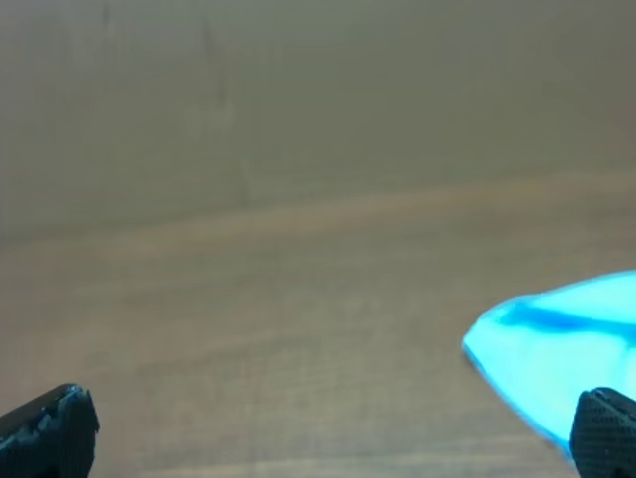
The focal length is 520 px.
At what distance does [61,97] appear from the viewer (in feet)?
1.925

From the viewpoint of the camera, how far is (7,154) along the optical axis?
623mm

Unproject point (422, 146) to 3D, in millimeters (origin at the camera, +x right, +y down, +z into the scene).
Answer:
(125, -110, 606)

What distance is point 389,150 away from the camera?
610mm

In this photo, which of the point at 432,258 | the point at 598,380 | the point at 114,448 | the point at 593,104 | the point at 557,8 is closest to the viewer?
the point at 598,380

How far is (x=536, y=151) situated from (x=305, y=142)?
0.278 metres

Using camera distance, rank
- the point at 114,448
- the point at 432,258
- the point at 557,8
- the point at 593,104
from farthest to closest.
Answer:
the point at 593,104 → the point at 557,8 → the point at 432,258 → the point at 114,448

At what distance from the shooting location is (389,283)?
46.6cm

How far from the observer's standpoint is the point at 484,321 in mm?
375

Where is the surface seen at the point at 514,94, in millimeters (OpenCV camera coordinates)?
(224, -164, 573)

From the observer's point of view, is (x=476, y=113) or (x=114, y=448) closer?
(x=114, y=448)

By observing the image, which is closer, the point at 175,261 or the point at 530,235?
the point at 530,235

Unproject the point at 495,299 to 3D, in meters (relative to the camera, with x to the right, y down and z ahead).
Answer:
(0.147, 0.050, 0.422)

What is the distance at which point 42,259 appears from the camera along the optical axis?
62.0 cm

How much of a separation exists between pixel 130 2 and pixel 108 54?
0.063 m

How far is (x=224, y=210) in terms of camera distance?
65.4cm

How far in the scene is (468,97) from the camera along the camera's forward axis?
57.7cm

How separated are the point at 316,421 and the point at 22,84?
502 mm

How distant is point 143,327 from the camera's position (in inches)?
18.40

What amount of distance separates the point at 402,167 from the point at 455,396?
337 millimetres

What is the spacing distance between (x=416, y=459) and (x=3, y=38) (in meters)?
0.584

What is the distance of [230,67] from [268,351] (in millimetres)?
324

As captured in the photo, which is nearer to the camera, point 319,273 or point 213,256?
point 319,273
